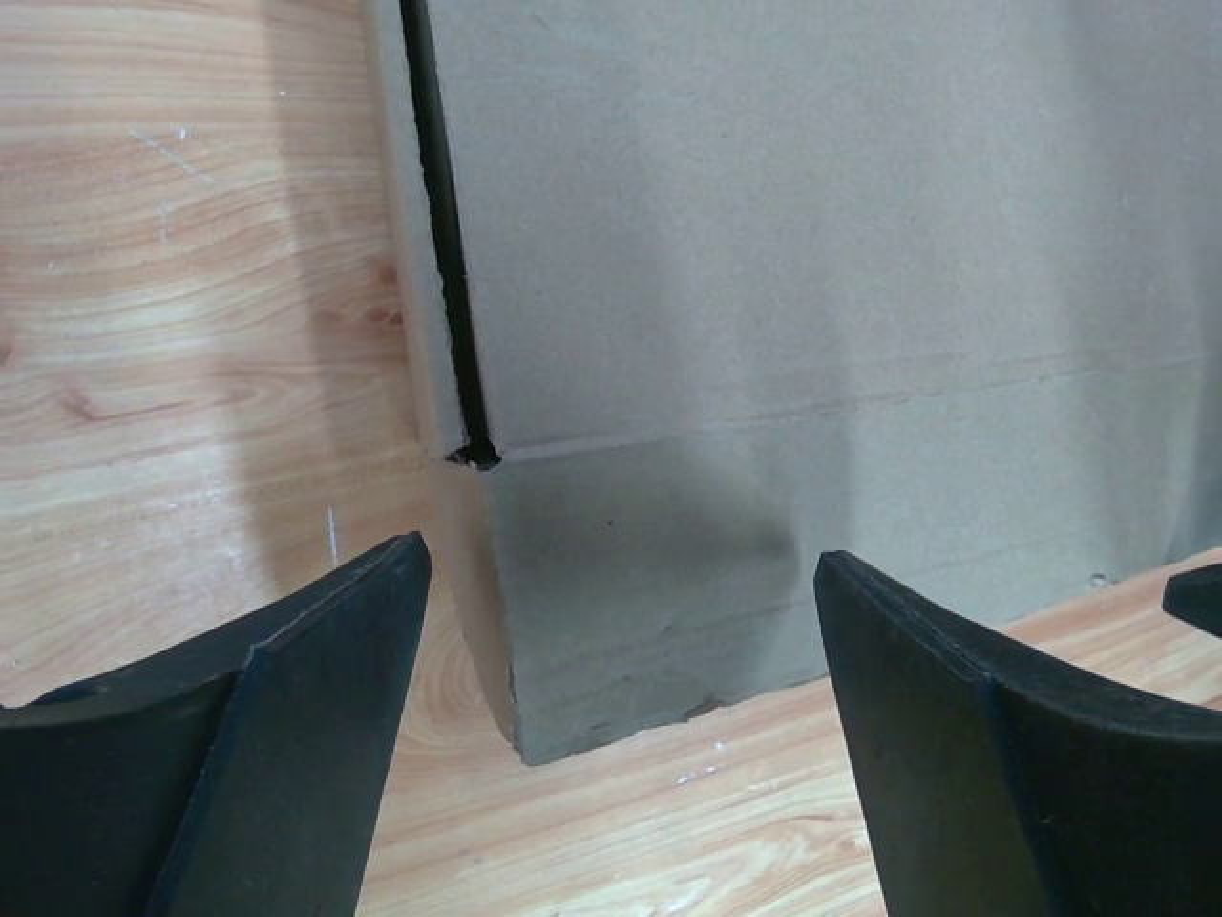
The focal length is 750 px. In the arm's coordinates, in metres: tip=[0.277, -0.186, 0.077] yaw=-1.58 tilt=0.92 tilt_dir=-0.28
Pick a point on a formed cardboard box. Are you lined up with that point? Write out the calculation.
Formed cardboard box: at (812, 277)
Spot straight below the gripper: (619, 558)
Error right in the picture ≈ 0.037 m
Error up in the picture ≈ 0.057 m
Picture right, in the arm's axes = (cos(yaw), sin(yaw)) = (cos(-1.58), sin(-1.58)) = (-0.009, -1.000)
Picture up, in the arm's axes = (-sin(yaw), cos(yaw)) = (1.000, -0.009)
Move = error right × picture right + error up × picture up = 0.037 × (-0.009, -1.000) + 0.057 × (1.000, -0.009) = (0.057, -0.038) m
New position = tip + move = (0.277, -0.186) + (0.057, -0.038) = (0.334, -0.224) m
Length of the move = √(0.057² + (-0.038)²) = 0.069 m
Lined up (within 0.02 m)? 0.069 ≥ 0.02, so no
